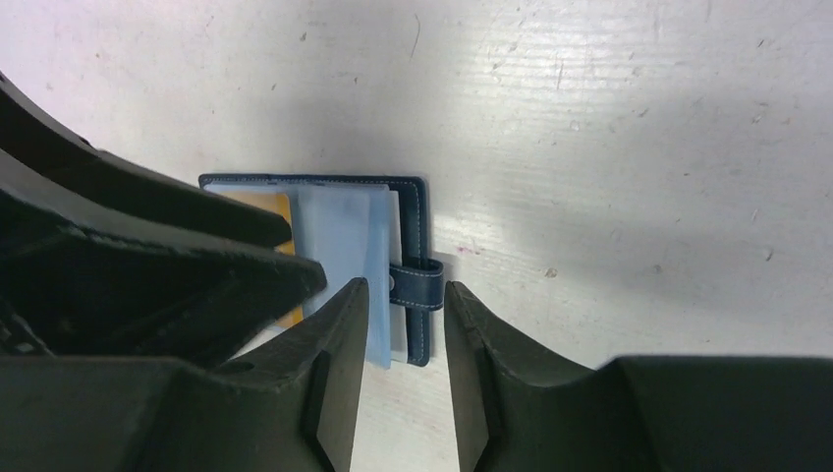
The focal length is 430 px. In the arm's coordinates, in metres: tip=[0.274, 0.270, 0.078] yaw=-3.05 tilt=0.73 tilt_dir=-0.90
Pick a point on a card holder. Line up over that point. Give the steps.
Card holder: pixel (417, 277)
Where the gripper would land: (469, 235)
Gap right in the image ≈ -0.021 m
Gap up in the image ≈ -0.020 m
Image right, in the arm's axes = (cos(yaw), sin(yaw)) = (cos(-3.05), sin(-3.05)) = (-0.996, -0.091)
Image up, in the arm's axes = (-sin(yaw), cos(yaw)) = (0.091, -0.996)
Move = gap right · image right + gap up · image up = -0.021 · (-0.996, -0.091) + (-0.020) · (0.091, -0.996) = (0.019, 0.022) m
New position = tip + move = (0.274, 0.270) + (0.019, 0.022) = (0.293, 0.292) m
Distance to move = √(0.019² + 0.022²) = 0.029 m
Already lined up (within 0.02 m)? 0.029 ≥ 0.02, so no
